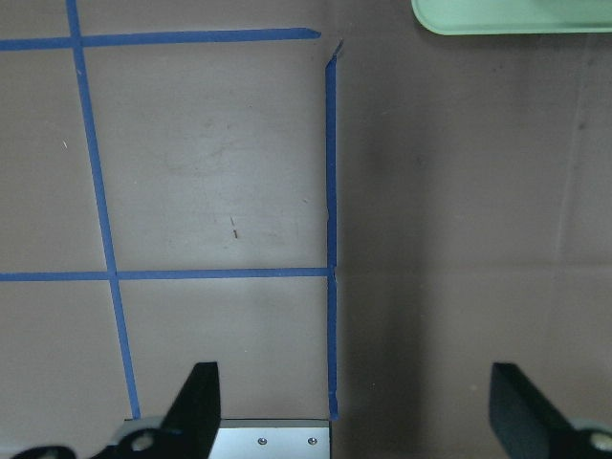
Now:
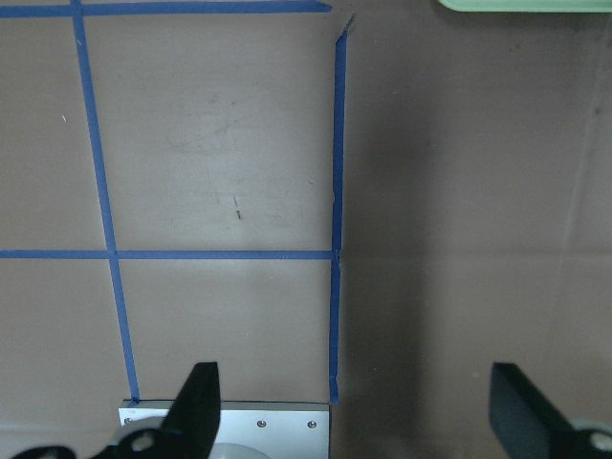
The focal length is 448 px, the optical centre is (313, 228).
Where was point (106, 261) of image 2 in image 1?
[107, 282]
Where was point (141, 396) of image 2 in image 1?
[142, 415]
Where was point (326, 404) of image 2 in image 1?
[326, 420]
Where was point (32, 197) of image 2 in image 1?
[34, 221]
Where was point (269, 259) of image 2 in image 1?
[266, 277]
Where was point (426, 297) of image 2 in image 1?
[422, 311]
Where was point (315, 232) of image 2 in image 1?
[310, 250]
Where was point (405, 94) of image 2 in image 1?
[394, 114]
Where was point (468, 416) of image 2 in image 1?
[467, 430]
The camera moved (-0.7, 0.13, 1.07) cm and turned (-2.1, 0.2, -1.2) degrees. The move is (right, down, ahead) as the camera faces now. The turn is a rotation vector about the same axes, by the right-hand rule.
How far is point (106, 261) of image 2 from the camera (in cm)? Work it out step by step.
Same point in image 1: (107, 282)
Lens distortion: small
With the camera's turn undone = (107, 282) rotated by (2.1, -0.2, 1.2) degrees = (105, 261)
Disparity in x = 105 - 106 = -1 px, too small to triangulate
Depth: about 49.3 cm
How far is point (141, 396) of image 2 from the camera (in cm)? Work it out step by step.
Same point in image 1: (142, 415)
Lens distortion: small
With the camera's turn undone = (142, 415) rotated by (2.1, -0.2, 1.2) degrees = (139, 393)
Disparity in y = 393 - 396 = -3 px, too small to triangulate
Depth: about 55.3 cm
